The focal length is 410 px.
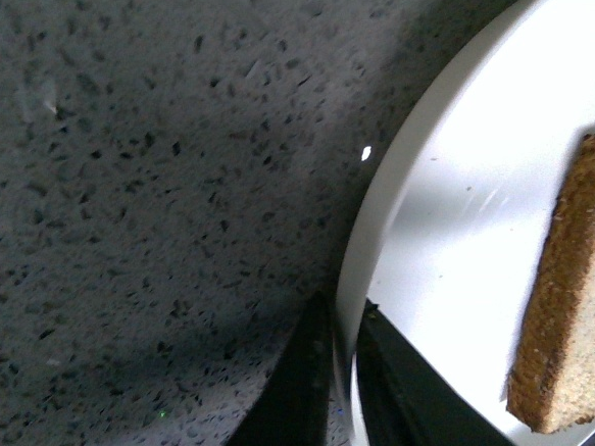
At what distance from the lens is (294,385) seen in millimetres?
68

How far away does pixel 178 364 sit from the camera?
89mm

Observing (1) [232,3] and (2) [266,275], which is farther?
(2) [266,275]

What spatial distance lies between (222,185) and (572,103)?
96 millimetres

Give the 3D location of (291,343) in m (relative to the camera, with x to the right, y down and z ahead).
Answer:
(-0.001, 0.024, 0.080)

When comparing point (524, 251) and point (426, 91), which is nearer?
point (426, 91)

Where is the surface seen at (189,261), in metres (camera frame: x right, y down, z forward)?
(-0.022, 0.008, 0.083)

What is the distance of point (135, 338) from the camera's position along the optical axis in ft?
0.27

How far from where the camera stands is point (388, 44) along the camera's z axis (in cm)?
8.7

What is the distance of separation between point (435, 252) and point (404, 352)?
4.0cm

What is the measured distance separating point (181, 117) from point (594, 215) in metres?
0.11

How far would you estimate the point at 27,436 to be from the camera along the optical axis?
0.08 metres

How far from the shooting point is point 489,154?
0.10 m

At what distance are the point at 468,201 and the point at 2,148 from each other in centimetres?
10.0

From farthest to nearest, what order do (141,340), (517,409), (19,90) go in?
(517,409) > (141,340) > (19,90)

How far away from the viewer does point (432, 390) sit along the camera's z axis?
0.07 meters

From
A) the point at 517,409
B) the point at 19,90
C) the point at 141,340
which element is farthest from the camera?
the point at 517,409

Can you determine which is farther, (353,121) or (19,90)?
(353,121)

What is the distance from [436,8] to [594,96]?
2.26 inches

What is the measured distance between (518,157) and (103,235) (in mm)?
102

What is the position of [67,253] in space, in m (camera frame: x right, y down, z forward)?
(-0.041, 0.005, 0.072)

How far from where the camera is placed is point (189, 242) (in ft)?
0.27

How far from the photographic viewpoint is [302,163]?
0.285 feet
